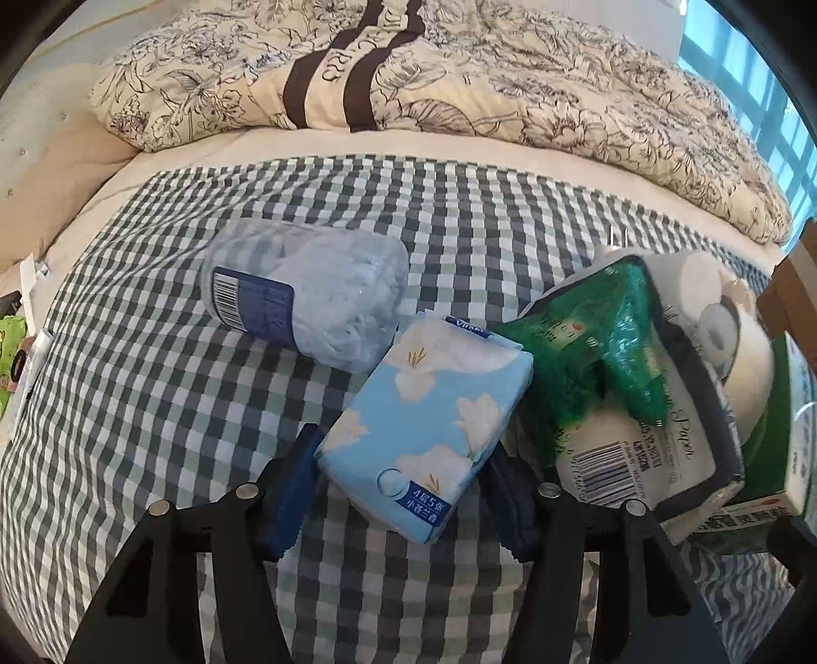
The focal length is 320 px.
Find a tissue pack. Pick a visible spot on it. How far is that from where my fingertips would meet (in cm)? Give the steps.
Where the fingertips would meet: at (395, 432), depth ≈ 13.1 cm
Tissue pack: at (427, 434), depth ≈ 9.1 cm
Ahead = object depth - fingertip depth = 9.1 - 13.1 = -4.0 cm
Right of the fingertips ≈ 1.0 cm
Down from the fingertips ≈ -1.0 cm
Total distance = √(ahead² + right² + down²) = √((-4.0)² + 1.0² + (-1.0)²) = 4.2 cm
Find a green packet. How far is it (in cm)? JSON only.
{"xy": [587, 353], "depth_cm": 9.2}
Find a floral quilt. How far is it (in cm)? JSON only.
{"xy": [460, 87], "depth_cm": 26.3}
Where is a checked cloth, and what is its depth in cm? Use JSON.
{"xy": [153, 409], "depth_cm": 13.3}
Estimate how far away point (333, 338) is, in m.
0.12
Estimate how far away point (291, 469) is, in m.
0.09
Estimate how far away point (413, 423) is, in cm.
9.4
